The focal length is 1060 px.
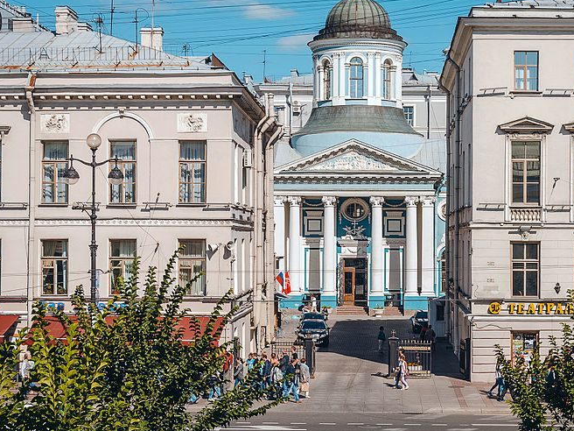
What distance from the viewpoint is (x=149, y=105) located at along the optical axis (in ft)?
133

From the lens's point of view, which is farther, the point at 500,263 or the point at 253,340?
the point at 253,340

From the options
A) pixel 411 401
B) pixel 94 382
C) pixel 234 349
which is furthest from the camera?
pixel 411 401

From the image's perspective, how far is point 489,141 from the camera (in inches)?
1580

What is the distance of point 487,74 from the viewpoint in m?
40.2

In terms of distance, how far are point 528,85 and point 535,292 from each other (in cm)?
791

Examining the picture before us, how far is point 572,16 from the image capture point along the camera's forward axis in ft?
130

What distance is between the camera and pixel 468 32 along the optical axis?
41.6 m

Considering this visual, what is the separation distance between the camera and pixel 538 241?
39931 millimetres

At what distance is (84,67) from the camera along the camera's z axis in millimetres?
42214

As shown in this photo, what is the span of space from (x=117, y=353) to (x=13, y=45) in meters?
35.0

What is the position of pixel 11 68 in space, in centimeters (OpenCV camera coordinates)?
(-1089, -582, 4263)

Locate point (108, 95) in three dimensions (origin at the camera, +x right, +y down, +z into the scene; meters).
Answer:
(-6.78, -4.53, 40.61)

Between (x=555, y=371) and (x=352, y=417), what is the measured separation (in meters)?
21.5

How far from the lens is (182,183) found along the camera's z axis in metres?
41.0

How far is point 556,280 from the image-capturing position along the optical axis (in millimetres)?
39832

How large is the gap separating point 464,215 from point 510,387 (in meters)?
31.7

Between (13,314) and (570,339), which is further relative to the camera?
(13,314)

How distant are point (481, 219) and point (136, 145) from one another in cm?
1353

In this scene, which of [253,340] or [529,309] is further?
[253,340]

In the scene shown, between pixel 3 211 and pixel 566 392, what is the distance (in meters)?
31.1

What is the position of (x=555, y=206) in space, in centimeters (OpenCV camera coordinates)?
(1018, -34, 3984)

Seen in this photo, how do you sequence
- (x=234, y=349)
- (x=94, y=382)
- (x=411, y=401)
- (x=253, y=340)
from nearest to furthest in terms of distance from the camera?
(x=94, y=382), (x=234, y=349), (x=411, y=401), (x=253, y=340)
